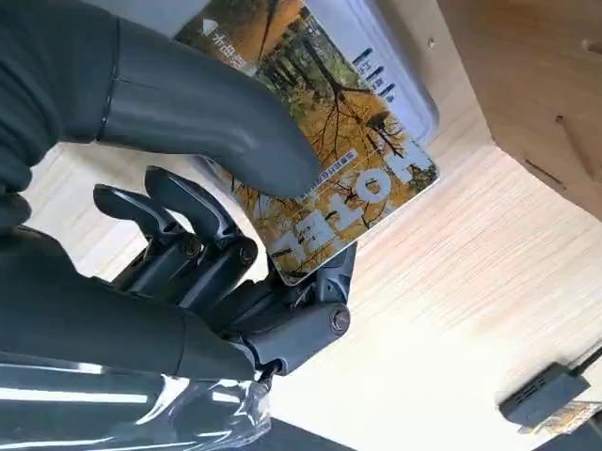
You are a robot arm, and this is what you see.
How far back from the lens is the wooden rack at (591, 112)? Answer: Approx. 11.5 centimetres
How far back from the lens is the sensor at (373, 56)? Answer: Approx. 14.4 centimetres
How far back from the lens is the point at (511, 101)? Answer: Approx. 16.0 centimetres
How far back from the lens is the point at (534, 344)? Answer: Approx. 33.7 centimetres
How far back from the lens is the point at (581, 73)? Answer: Approx. 10.8 centimetres
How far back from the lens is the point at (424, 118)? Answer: Approx. 16.2 centimetres
